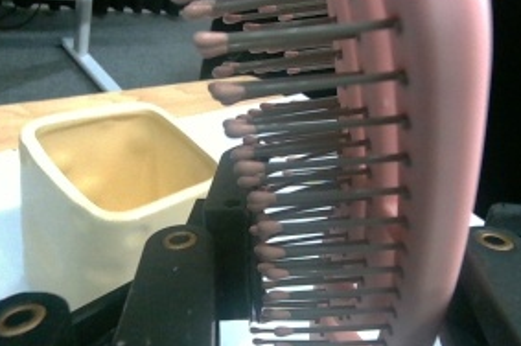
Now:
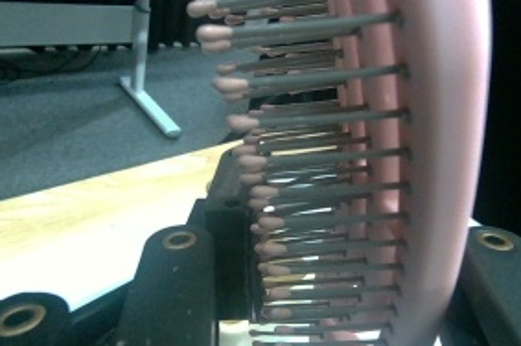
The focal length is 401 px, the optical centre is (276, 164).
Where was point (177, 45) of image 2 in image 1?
[128, 10]
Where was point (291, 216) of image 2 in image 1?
moved
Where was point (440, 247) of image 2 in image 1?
on the gripper
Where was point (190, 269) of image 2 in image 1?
on the gripper
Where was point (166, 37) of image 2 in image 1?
[116, 1]
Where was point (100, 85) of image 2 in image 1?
[39, 45]
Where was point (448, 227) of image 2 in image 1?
on the gripper
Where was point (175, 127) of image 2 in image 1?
hidden
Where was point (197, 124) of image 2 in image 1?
hidden
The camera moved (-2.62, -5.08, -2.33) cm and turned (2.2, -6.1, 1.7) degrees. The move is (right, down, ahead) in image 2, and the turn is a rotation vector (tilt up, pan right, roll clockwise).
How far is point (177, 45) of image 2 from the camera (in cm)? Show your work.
In image 1: (128, 10)
Lens distortion: small
With the camera's turn undone = (128, 10) rotated by (-2.2, 6.1, -1.7) degrees = (172, 36)
Disparity in y = 36 - 45 = -9 px, too small to triangulate
Estimated depth: about 236.4 cm
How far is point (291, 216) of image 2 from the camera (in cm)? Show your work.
In image 1: it moved, so can't triangulate
Estimated depth: about 7.5 cm
